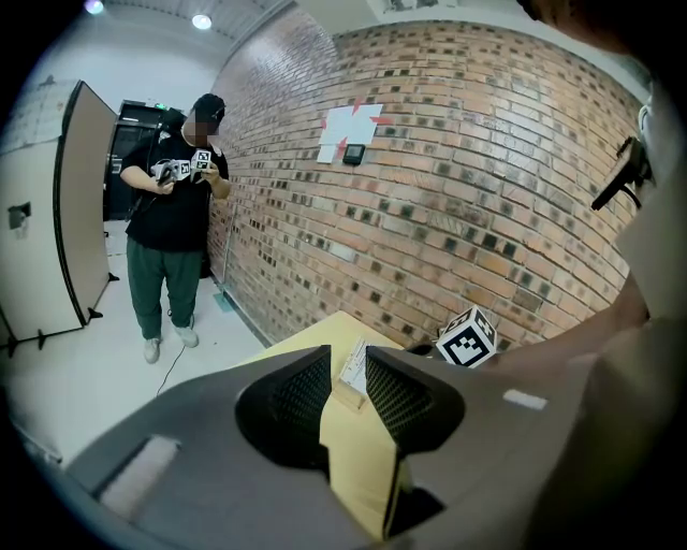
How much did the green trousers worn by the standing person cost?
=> Can't tell from the image.
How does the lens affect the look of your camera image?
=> Strong fisheye distortion with dark corners.
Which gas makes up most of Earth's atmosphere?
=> Nitrogen makes up most of Earth's atmosphere, at about 78 percent.
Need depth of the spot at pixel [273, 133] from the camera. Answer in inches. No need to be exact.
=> roughly 34in
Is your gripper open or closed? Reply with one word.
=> Open
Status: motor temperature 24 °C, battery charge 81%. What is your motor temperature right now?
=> My motor temperature is 24 °C.
